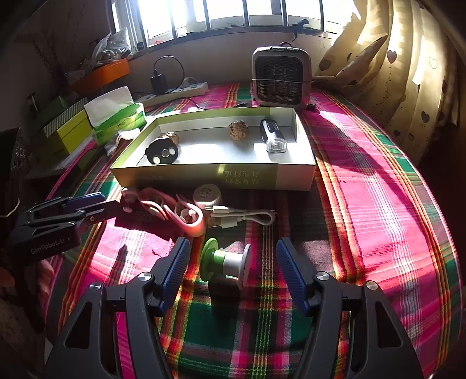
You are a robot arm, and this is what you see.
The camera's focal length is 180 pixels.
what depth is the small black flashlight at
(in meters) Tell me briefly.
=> Looks like 0.216 m.
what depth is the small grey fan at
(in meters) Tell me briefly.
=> Looks like 0.275 m.
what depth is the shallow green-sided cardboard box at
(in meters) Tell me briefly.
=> Looks like 0.178 m.
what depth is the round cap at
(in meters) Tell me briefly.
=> Looks like 0.167 m.
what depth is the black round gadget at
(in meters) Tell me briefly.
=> Looks like 0.217 m.
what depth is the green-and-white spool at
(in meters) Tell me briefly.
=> Looks like 0.114 m.
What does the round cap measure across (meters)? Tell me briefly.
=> Around 0.026 m, I'd say.
